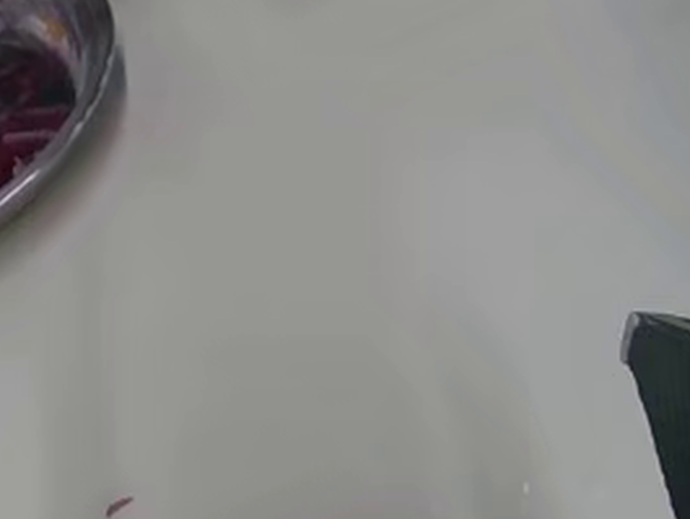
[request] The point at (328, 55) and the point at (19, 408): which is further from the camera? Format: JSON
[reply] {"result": "point at (328, 55)"}
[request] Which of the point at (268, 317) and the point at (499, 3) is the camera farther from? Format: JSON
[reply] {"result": "point at (499, 3)"}
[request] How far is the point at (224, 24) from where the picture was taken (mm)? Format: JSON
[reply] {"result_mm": 332}
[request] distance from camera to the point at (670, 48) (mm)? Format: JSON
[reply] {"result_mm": 287}
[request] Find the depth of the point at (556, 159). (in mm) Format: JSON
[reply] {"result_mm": 272}
